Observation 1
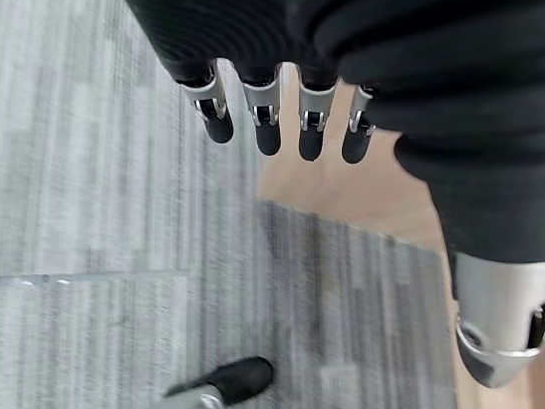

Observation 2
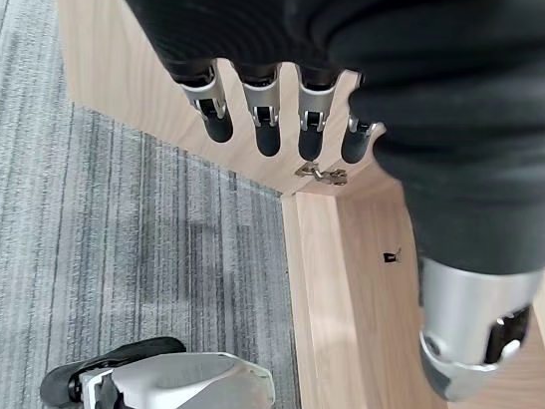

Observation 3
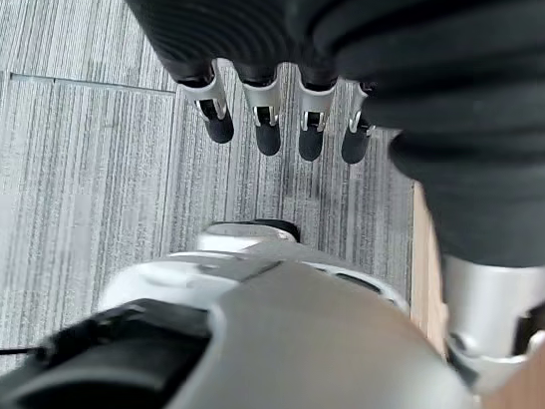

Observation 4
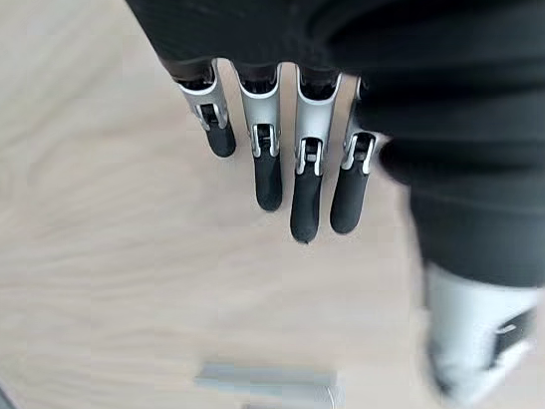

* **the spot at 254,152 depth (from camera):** 0.170 metres
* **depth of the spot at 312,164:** 0.174 metres
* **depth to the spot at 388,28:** 0.049 metres
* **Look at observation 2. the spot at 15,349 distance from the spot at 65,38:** 0.422 metres
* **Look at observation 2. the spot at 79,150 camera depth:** 0.566 metres
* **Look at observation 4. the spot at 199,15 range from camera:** 0.072 metres
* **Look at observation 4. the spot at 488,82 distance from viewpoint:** 0.043 metres
